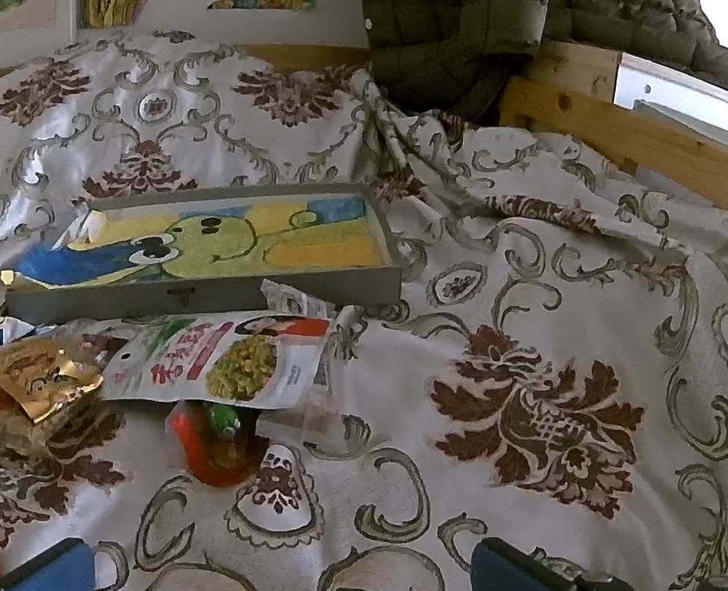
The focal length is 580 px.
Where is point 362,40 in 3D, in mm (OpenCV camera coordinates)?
(12, -609, 1297)

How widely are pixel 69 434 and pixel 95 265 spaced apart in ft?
0.91

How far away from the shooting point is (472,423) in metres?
0.37

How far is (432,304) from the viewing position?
1.695 ft

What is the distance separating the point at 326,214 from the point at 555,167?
27.2cm

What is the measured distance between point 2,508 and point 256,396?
0.17 meters

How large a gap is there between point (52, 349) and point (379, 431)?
24.5cm

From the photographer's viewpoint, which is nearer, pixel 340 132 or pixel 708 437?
pixel 708 437

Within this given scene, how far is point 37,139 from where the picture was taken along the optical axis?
28.05 inches

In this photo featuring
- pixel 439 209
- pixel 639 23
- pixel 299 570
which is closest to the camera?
pixel 299 570

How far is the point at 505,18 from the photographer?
2.495 ft

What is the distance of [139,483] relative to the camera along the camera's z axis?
1.037 feet

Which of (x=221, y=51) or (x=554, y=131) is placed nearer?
(x=554, y=131)

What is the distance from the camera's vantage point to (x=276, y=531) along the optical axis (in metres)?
0.26

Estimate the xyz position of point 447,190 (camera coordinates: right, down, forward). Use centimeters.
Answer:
(10.8, -13.7, 74.2)

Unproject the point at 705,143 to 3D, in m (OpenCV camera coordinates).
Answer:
(0.338, -0.164, 0.494)

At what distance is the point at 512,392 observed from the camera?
1.252 ft

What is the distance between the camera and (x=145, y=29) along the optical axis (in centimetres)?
116.1

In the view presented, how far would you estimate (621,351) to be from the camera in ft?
1.35

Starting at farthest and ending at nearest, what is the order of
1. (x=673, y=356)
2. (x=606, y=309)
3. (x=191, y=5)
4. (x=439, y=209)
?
(x=191, y=5) > (x=439, y=209) > (x=606, y=309) > (x=673, y=356)

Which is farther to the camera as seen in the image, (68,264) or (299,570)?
(68,264)

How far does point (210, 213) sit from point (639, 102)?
538mm

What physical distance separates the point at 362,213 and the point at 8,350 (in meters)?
0.43
